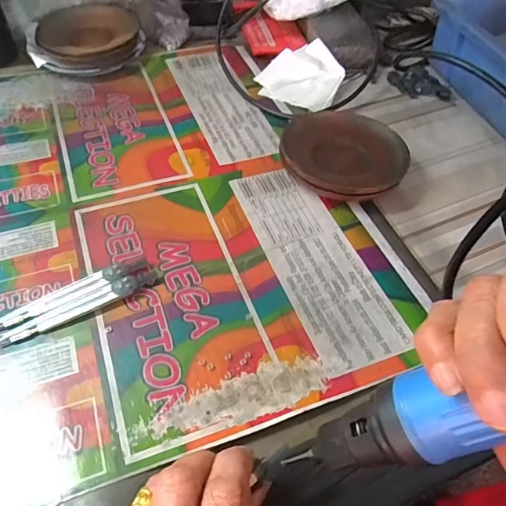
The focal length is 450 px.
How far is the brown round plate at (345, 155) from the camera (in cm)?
42.8
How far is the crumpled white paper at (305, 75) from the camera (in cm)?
52.0
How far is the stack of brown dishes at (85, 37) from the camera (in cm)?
55.1
